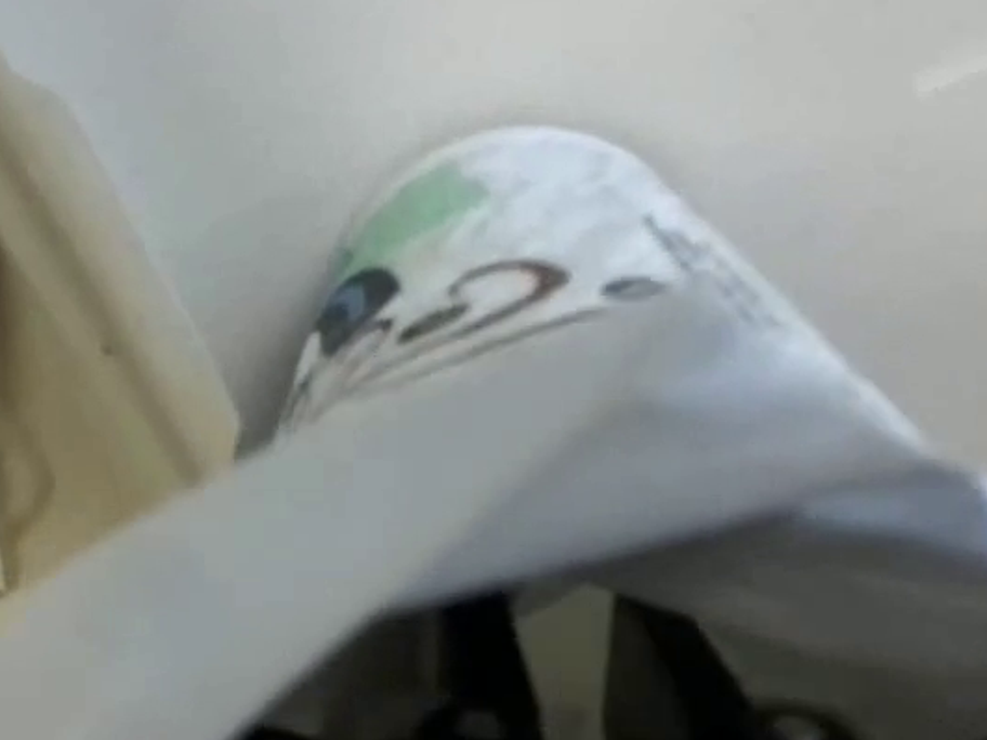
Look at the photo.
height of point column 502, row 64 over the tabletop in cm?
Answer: 0.0 cm
